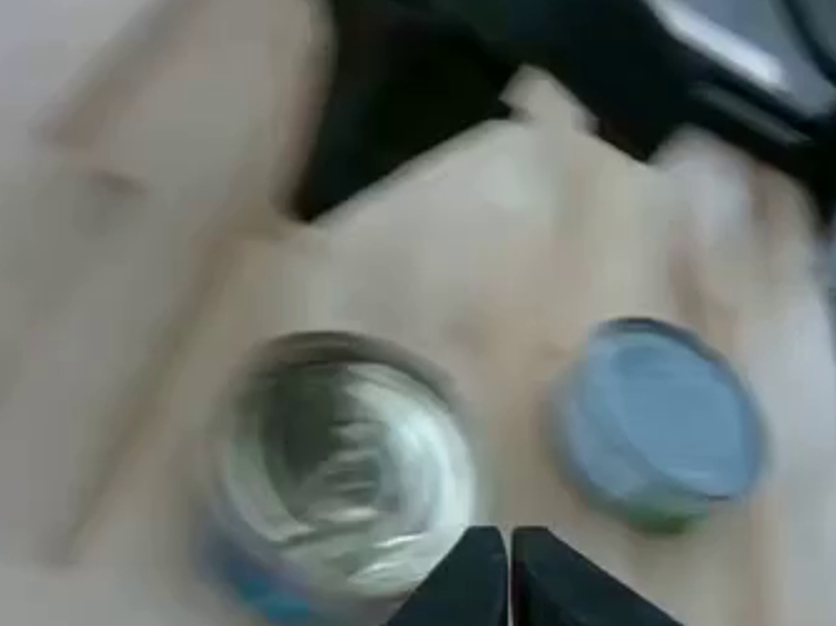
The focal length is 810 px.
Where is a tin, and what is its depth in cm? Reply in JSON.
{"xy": [341, 469], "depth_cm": 22.9}
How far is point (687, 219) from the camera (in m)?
0.475
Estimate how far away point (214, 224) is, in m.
0.317
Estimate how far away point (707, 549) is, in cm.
33.1
